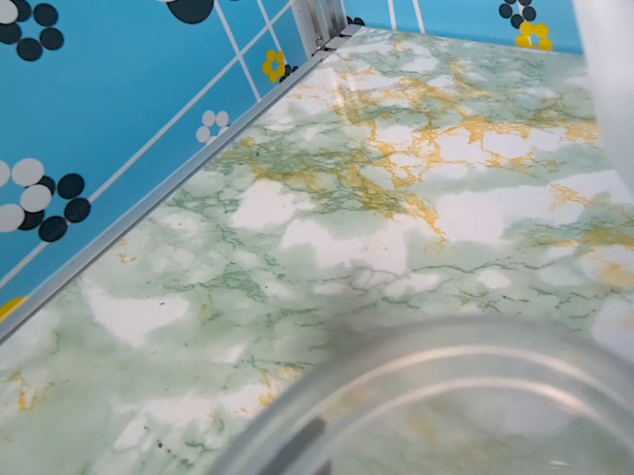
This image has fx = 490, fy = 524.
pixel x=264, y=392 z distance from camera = 0.265 m
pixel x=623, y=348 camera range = 0.210 m
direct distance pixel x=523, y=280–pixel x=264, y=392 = 0.137 m
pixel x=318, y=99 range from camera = 0.422 m
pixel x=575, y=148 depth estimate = 0.301 m
